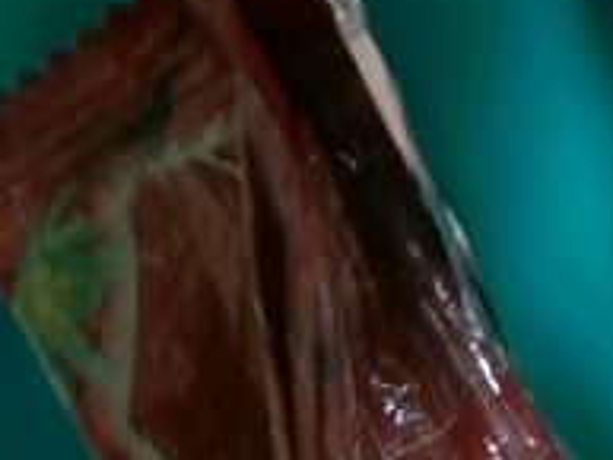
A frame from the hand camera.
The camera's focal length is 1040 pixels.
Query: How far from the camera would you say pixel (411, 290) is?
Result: About 4 in from the camera.
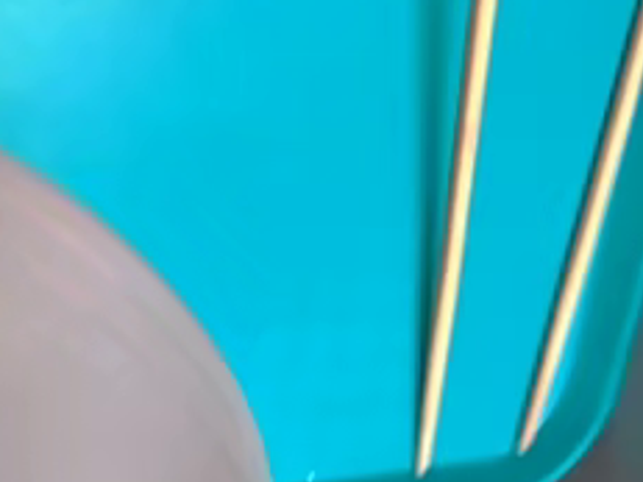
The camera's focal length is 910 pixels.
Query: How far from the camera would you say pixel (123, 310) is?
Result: About 3 in from the camera.
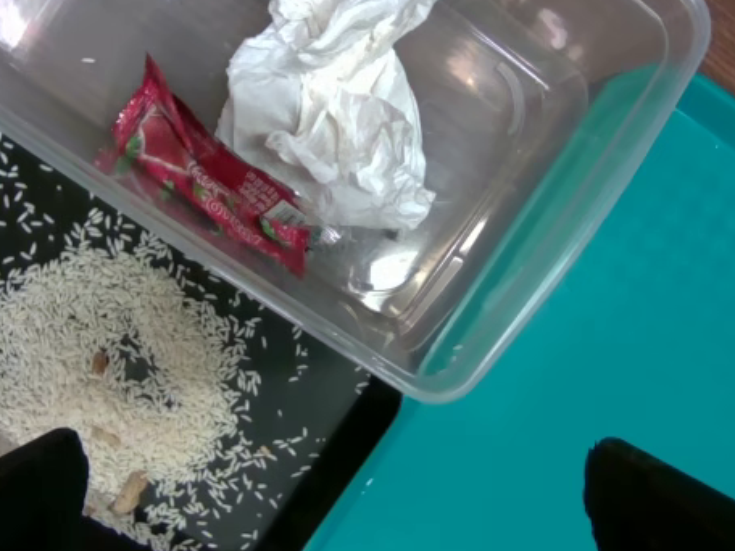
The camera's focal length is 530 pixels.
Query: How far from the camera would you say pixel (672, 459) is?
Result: About 13 in from the camera.
